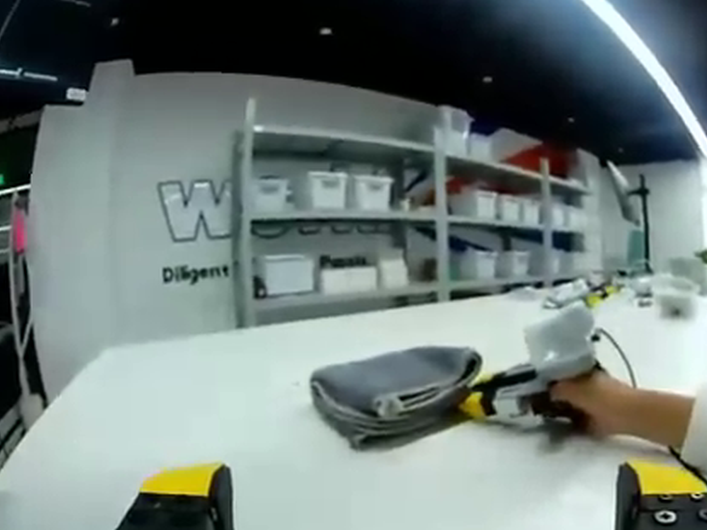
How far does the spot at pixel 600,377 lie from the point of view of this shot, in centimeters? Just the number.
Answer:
30.7
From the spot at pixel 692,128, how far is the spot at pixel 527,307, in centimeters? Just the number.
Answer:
431.2
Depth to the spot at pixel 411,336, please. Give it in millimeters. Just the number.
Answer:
903
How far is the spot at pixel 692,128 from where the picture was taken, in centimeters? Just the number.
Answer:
279.8
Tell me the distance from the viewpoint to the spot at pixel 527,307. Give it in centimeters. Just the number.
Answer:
121.5
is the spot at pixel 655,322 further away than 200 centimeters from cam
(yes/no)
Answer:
no
